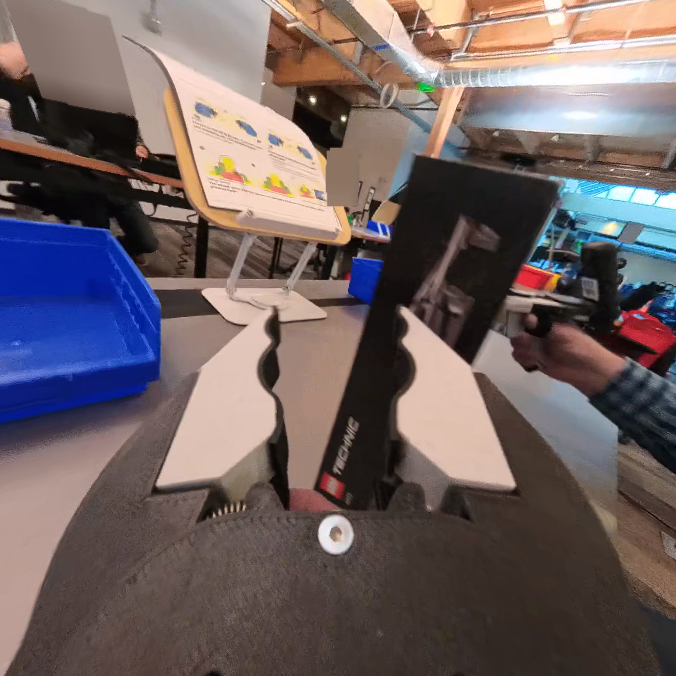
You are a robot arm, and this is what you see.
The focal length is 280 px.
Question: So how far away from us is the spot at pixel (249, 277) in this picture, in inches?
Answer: 116.0

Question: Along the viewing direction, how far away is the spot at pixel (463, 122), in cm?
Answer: 429.2

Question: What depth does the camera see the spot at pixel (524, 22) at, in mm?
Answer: 3328

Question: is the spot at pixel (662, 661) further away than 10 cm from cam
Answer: Yep

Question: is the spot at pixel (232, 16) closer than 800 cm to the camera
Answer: Yep

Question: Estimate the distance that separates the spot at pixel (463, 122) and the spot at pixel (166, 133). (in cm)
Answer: 417.9

